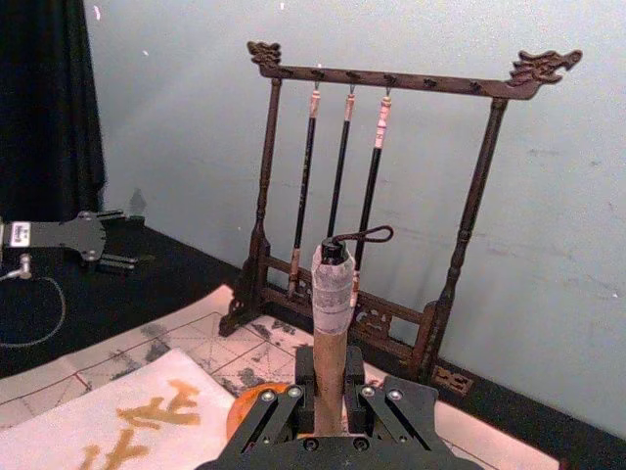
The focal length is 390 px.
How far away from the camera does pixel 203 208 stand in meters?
0.773

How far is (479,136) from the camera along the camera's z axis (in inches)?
17.72

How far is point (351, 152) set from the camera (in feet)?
1.815

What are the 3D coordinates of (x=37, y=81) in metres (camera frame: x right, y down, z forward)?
(-0.632, -0.355, 0.883)

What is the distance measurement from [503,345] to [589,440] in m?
0.122

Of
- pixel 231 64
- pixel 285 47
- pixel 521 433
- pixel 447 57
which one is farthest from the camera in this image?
pixel 231 64

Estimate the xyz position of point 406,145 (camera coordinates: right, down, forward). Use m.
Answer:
(0.125, -0.118, 0.505)

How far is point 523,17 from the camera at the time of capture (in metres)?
0.403

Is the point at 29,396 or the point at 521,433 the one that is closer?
the point at 29,396

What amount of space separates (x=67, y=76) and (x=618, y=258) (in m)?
1.075

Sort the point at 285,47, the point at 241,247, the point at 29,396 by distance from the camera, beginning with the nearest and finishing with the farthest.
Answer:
the point at 29,396
the point at 285,47
the point at 241,247

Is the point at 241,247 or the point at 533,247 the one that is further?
the point at 241,247

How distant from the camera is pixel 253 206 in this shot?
691 millimetres

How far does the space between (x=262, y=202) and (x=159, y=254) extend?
0.360 m

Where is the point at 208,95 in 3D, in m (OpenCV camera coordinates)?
(-0.187, -0.256, 0.703)

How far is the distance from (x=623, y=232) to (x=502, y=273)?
0.412 ft

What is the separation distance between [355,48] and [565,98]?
26.3 cm

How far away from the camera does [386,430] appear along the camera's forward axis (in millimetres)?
118

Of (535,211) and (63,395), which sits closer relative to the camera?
(63,395)

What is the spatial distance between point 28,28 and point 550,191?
1.075 metres

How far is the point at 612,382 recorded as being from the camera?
16.56 inches

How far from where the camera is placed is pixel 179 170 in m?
0.794

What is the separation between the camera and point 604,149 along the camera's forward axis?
1.260 ft
